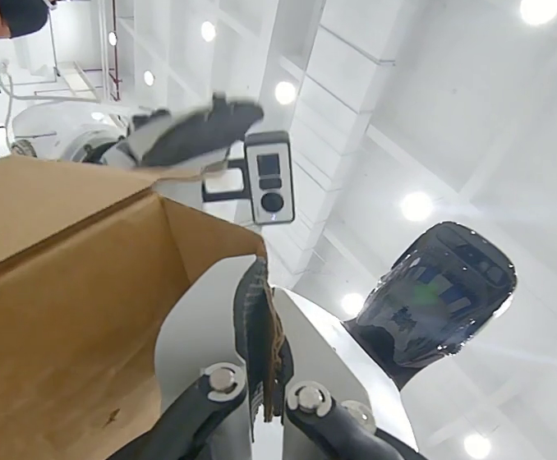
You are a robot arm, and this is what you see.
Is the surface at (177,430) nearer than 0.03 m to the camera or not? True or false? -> false
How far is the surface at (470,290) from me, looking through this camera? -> roughly 53.5 cm
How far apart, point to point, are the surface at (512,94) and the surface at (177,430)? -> roughly 518.8 cm
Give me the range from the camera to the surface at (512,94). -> roughly 438.8 cm
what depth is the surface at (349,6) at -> roughly 510.4 cm
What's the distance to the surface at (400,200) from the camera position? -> roughly 541.3 cm
